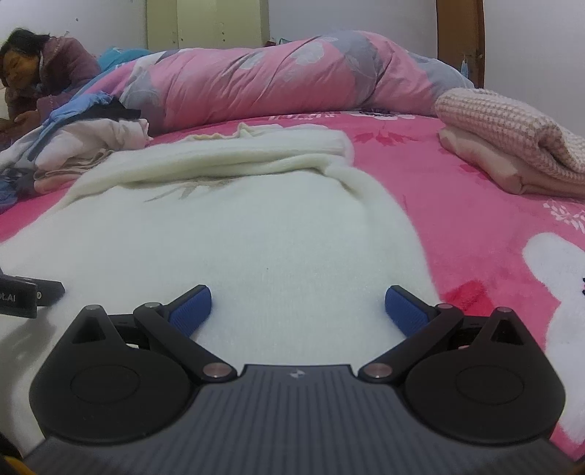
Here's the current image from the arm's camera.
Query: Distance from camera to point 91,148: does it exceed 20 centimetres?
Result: Yep
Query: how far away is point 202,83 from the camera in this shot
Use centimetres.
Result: 57 centimetres
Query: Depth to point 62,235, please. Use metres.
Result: 0.20 metres
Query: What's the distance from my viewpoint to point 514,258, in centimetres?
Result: 16 centimetres
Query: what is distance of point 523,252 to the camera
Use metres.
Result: 0.16 metres
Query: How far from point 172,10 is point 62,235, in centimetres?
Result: 237 centimetres
